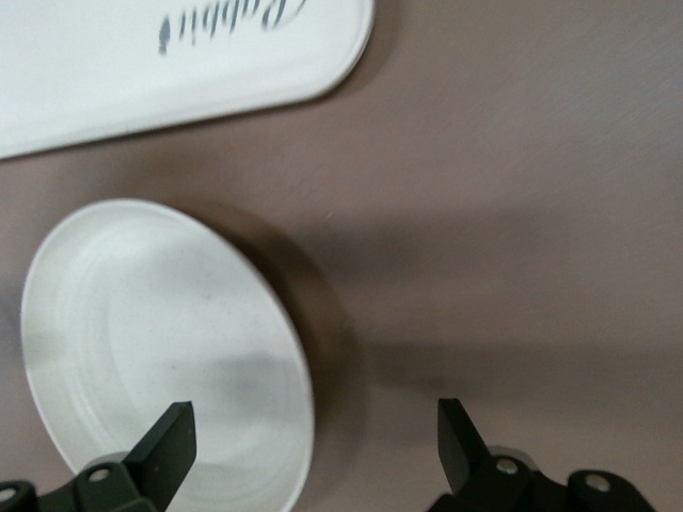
Prompt: To center the gripper on the plate @ (151, 331), go left or right?
Response: left

Prompt: what is distance of the plate @ (151, 331) to the camera
Report lengths in mm. Just the number.
Response: 248

